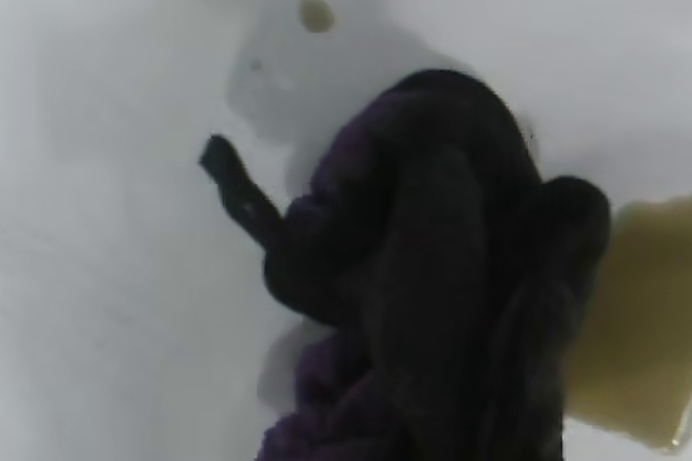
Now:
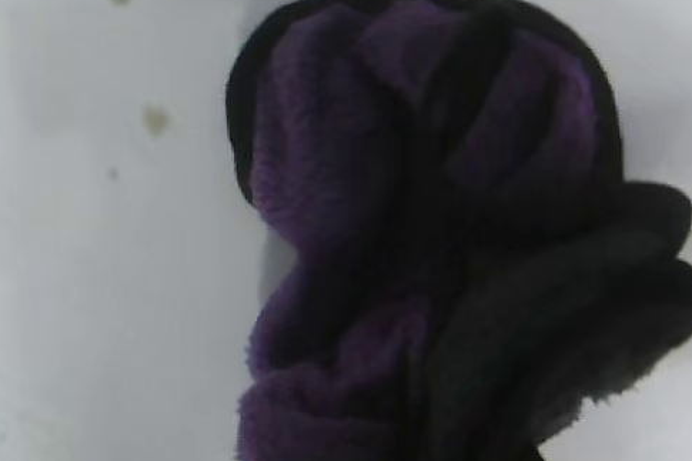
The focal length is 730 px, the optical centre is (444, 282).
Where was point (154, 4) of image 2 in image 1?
out of view
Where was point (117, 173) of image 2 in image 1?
[257, 61]
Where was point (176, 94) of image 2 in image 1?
out of view
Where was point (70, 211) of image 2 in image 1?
[202, 99]
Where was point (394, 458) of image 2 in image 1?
on the gripper
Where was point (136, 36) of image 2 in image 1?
out of view
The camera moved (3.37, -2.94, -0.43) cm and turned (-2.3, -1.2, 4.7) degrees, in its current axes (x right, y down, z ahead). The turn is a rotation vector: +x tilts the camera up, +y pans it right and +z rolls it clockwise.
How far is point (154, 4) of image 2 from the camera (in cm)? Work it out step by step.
In image 1: out of view, so can't triangulate
Estimated depth ≈ 17.0 cm
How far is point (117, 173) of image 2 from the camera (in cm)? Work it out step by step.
In image 1: (257, 61)
Lens distortion: small
With the camera's turn undone = (257, 61) rotated by (2.3, 1.2, -4.7) degrees = (252, 46)
Parallax in x = 252 - 117 = 135 px
Pixels from centre = 252 - 444 = -192 px
Depth = (focal length * move right - pixels from centre * move ahead) / parallax = (730 * 3.37 - (-192) * (-0.43)) / 135 = (2460.1 - 82.56) / 135 = 2377.54 / 135 = 17.6 cm
